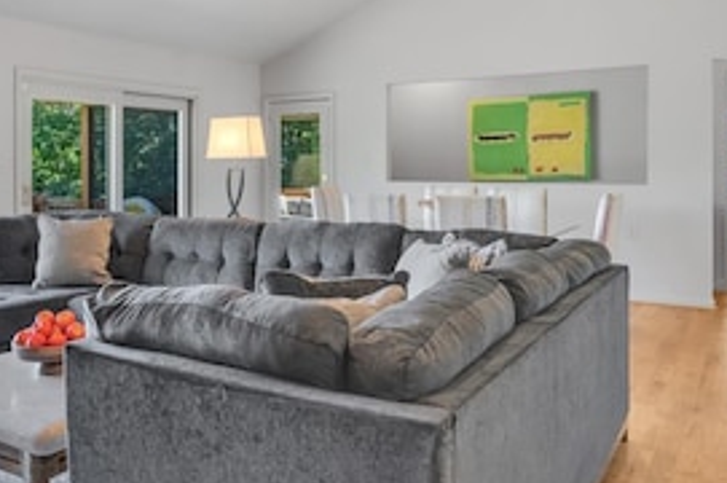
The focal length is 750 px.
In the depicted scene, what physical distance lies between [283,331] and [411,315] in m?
0.30

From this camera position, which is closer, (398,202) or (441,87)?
(398,202)

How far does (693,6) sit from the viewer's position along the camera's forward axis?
20.8 feet

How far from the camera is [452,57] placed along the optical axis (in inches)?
279

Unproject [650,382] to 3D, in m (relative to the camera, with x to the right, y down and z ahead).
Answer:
(1.44, 0.71, 4.44)

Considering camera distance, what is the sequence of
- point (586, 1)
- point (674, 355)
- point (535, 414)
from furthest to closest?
point (586, 1)
point (674, 355)
point (535, 414)

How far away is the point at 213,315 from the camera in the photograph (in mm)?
1594

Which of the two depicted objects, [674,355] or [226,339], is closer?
[226,339]

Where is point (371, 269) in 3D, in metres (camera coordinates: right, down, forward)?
(0.01, 0.12, 3.69)

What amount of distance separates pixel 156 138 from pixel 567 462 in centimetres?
543

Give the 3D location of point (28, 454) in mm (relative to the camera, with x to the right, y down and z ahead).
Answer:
(-995, 633, 2124)

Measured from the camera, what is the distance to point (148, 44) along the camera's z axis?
21.1ft

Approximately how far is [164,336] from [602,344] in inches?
65.8

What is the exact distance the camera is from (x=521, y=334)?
6.59 ft

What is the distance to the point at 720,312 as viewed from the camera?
21.1 feet

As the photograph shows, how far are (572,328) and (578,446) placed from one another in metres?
0.37

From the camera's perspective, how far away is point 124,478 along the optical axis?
1.62 metres

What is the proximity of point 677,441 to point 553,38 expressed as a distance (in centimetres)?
410

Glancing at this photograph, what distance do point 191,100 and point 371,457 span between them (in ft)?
20.5

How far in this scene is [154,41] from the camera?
6.43 metres

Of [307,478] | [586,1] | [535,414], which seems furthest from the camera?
[586,1]

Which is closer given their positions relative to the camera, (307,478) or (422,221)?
(307,478)

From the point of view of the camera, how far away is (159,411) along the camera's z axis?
1.56 m
